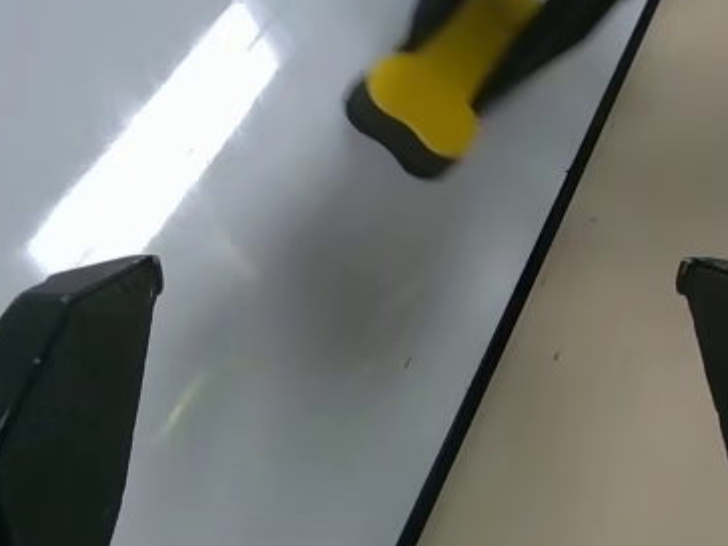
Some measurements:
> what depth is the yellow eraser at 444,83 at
0.212 meters
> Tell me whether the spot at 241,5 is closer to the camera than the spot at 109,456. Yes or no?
no
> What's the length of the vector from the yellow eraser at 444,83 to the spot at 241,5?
0.067 meters
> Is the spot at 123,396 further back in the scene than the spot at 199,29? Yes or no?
no
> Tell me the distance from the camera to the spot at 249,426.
0.201 meters
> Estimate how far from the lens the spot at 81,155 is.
0.200 meters
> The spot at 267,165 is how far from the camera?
0.220 meters
